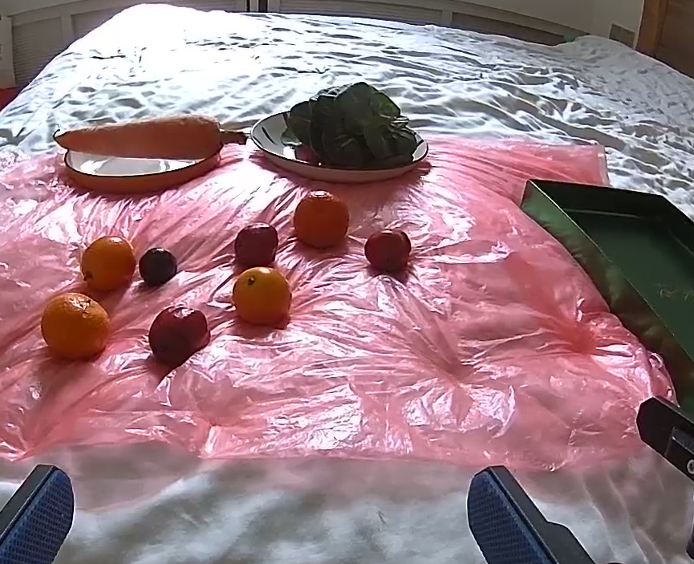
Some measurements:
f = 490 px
Euclidean distance the point at <435, 407> to the point at <206, 248> (inches) = 8.4
the point at <206, 248> depth from viewpoint (inches) = 14.2
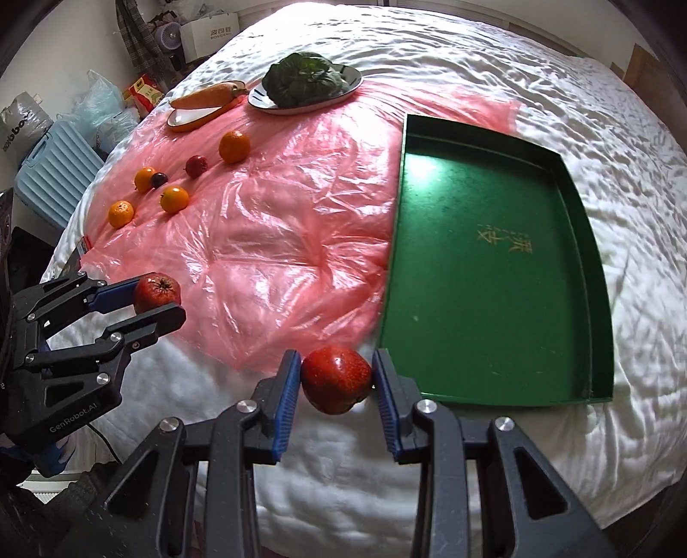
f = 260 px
Euclidean distance the point at <529, 283> to the point at <392, 142> (inches) = 8.4
the point at <468, 298> depth from viewpoint (inches) = 7.8
